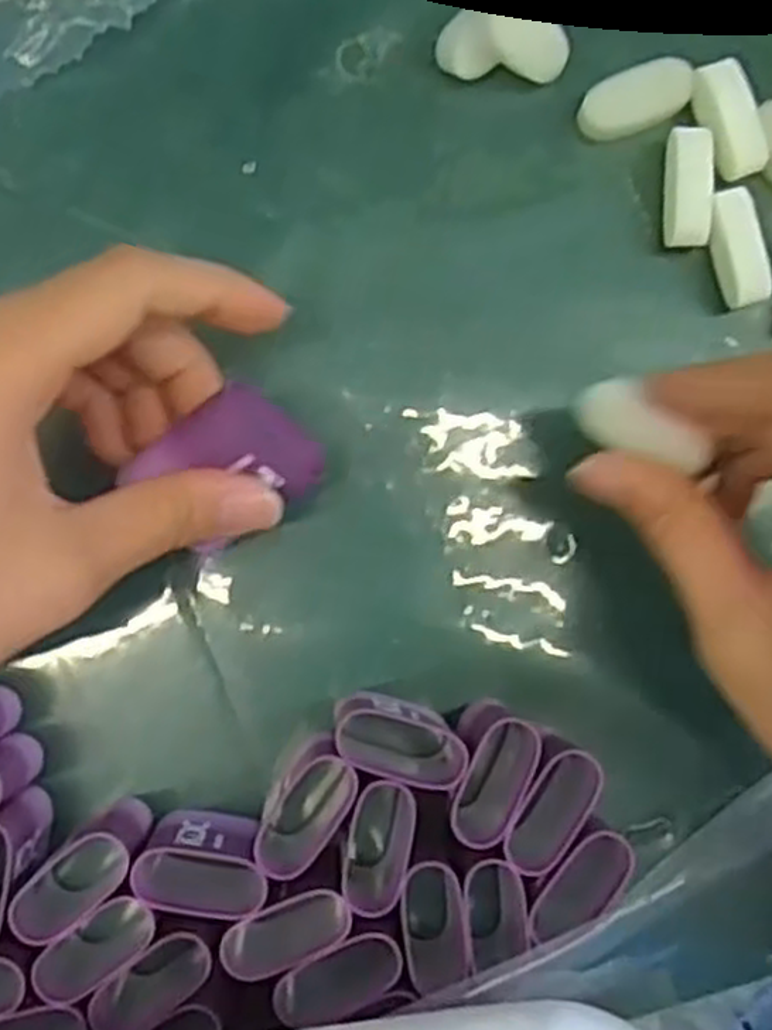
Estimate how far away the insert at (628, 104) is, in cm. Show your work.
Endpoints: (576, 122), (693, 78)
True size ≈ 3.7 cm
Size in pixels = √((693 - 576)² + (122 - 78)²) = 125 px
Focal length ≈ 1050 px
Distance = focal length × true size / size in pixels = 1050 × 3.7 / 125 = 31.1 cm
